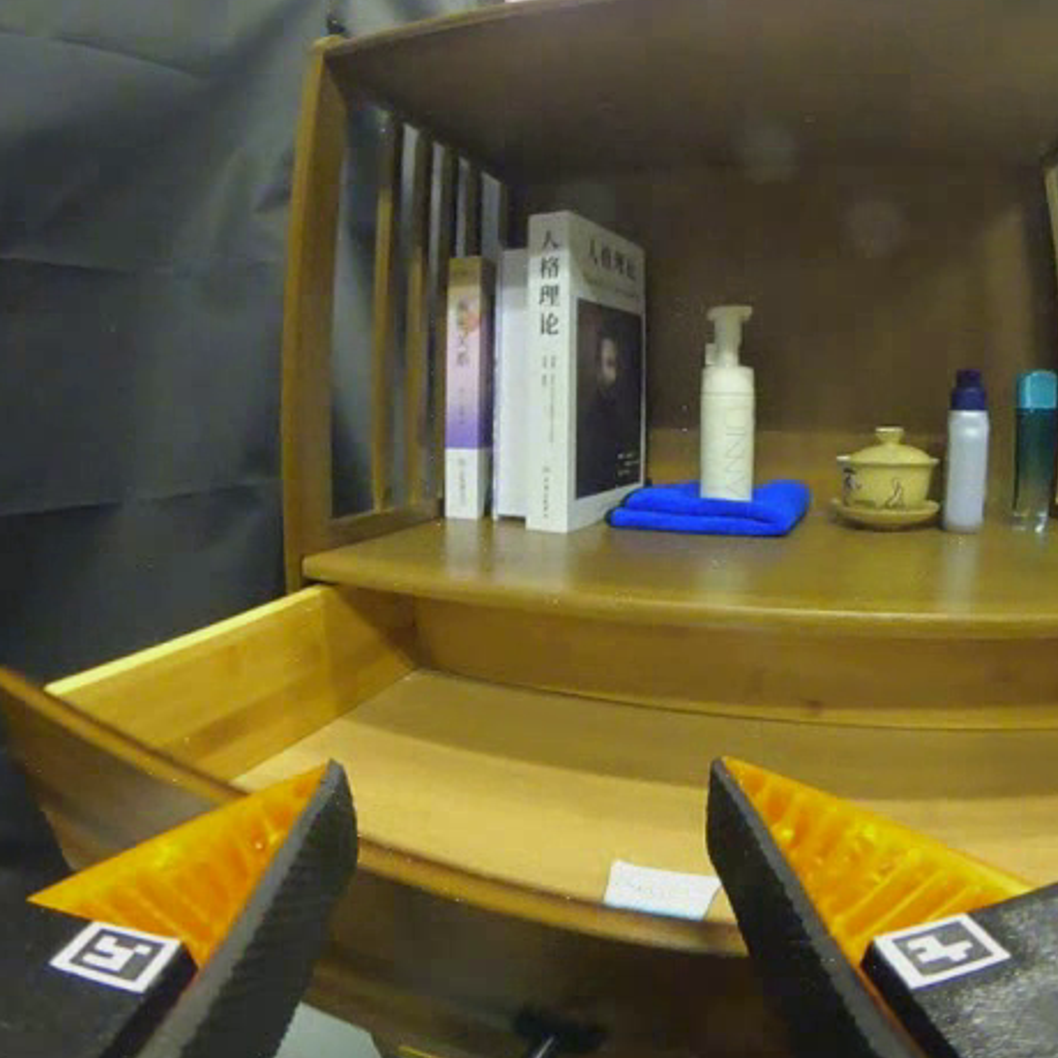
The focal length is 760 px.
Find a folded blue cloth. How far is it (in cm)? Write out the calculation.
Location: (713, 510)
Endpoints: (616, 509), (805, 509)
Apparent span = 805 − 616 = 189 px
Physical span ≈ 14.4 cm
Depth = focal length × physical span / apparent span = 760 × 14.4 / 189 = 57.9 cm
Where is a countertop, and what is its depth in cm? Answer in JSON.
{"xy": [782, 575], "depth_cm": 41.6}
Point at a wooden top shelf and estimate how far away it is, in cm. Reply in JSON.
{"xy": [759, 44], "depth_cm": 39.4}
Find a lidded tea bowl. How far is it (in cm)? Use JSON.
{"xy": [888, 478], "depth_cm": 52.2}
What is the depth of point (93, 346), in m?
0.882
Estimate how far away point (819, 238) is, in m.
0.644
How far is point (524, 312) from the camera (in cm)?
57.3
